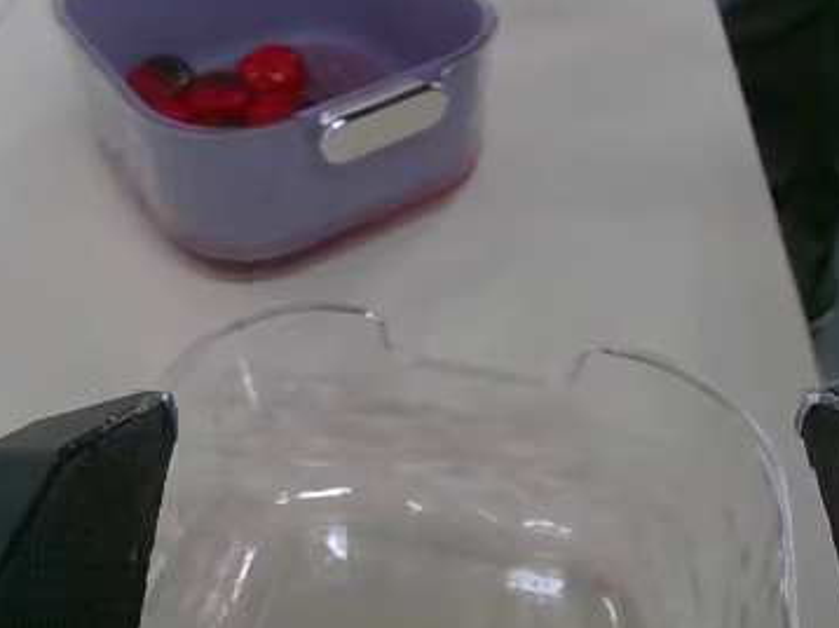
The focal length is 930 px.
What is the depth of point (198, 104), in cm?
38.8
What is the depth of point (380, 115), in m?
0.328
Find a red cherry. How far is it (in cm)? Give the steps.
Location: (275, 66)
Edges: (237, 69), (303, 69)
Apparent span = 303 − 237 = 66 px
Physical span ≈ 2.9 cm
Depth = focal length × physical span / apparent span = 930 × 2.9 / 66 = 40.9 cm
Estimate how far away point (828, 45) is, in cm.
86.1
